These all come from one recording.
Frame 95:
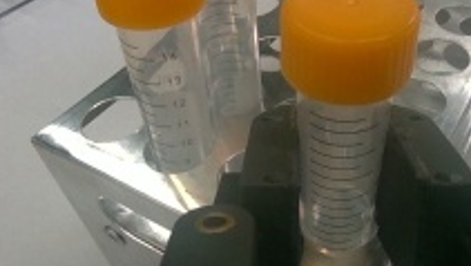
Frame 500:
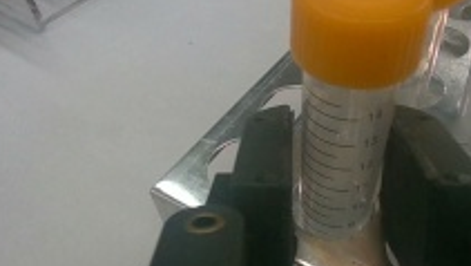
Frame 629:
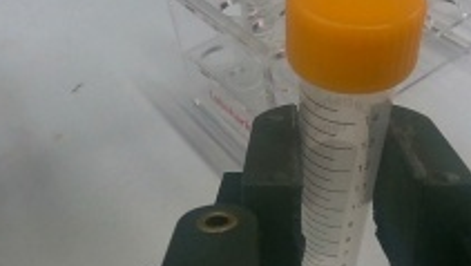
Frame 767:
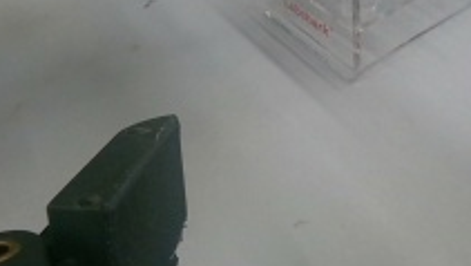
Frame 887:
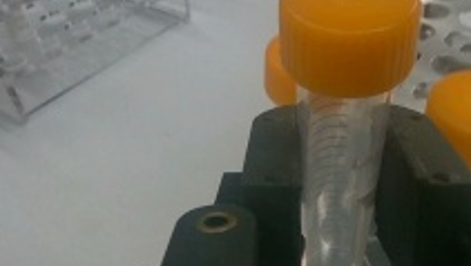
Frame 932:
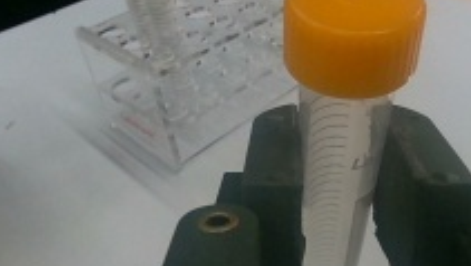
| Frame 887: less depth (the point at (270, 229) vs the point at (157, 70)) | The point at (270, 229). |
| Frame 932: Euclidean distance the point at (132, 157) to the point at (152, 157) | 1.3 cm. |
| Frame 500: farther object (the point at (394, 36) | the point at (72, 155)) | The point at (72, 155). |
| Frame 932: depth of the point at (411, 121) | 9.0 cm. |
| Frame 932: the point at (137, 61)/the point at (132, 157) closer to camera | The point at (137, 61). |
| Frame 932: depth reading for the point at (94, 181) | 31.3 cm. |
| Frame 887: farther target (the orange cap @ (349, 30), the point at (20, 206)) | The point at (20, 206). |
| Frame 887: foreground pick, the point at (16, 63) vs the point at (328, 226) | The point at (328, 226). |
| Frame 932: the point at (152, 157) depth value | 32.3 cm. |
